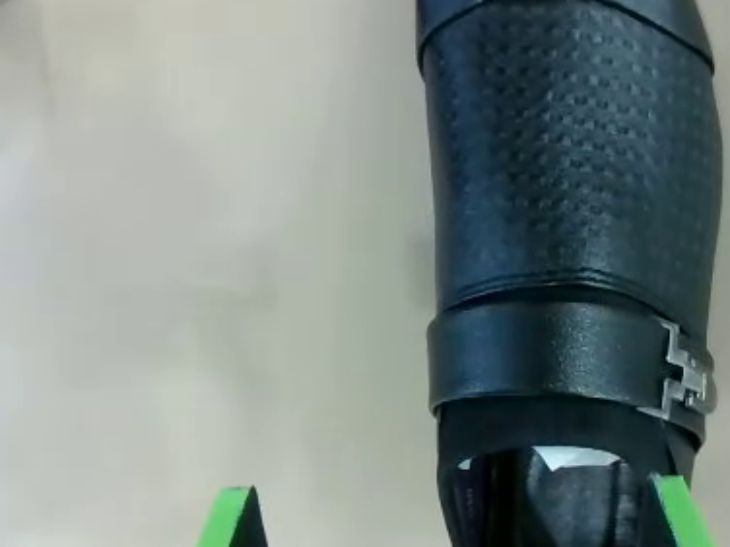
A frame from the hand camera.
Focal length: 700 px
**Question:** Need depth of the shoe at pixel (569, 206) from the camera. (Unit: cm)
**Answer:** 16.3 cm

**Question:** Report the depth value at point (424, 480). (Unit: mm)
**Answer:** 291 mm

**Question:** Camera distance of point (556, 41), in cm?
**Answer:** 16.7 cm

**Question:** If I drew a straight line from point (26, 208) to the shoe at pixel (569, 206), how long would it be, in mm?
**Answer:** 267 mm

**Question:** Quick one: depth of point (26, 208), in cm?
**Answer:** 31.9 cm

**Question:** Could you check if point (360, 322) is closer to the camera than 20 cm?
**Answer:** no

